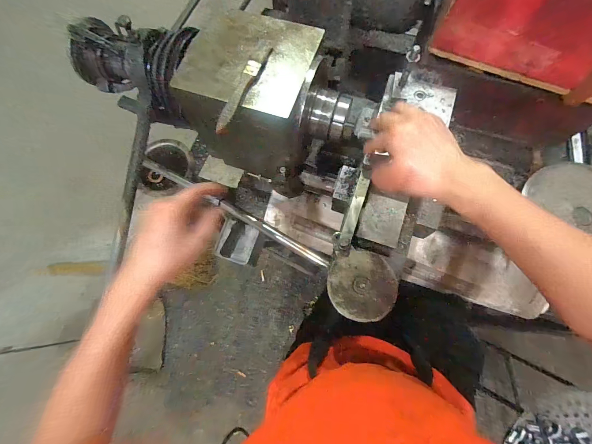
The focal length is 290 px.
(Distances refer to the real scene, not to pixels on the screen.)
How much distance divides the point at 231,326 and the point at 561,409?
1069mm

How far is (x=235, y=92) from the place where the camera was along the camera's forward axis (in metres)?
0.372

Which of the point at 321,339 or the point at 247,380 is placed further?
the point at 247,380

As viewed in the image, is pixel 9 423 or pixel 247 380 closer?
pixel 9 423

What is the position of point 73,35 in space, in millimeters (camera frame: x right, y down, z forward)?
(-356, -297, 460)

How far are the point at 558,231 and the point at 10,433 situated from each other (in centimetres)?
57.3

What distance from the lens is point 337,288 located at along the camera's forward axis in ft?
1.392

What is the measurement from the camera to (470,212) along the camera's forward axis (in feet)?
0.912

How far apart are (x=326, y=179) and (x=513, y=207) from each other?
29.5 cm

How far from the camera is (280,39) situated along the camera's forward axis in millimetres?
399

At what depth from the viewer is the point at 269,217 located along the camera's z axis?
2.108ft

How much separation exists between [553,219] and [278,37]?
38.8 centimetres

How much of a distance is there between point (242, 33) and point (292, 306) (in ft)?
3.587

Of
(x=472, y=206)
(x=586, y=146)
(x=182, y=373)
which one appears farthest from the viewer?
(x=182, y=373)

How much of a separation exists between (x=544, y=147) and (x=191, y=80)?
0.738 metres

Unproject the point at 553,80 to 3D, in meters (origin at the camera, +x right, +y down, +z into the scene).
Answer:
(0.440, -0.241, 0.492)

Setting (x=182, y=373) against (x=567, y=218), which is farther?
(x=182, y=373)

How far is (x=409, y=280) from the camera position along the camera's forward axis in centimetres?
59.8

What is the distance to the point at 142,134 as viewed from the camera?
0.457 metres

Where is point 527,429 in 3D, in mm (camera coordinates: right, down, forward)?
(457, 411, 568)

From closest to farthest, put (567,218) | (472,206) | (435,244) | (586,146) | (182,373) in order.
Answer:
(472,206), (567,218), (435,244), (586,146), (182,373)

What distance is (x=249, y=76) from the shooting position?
1.247 feet

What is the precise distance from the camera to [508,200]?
26.3cm
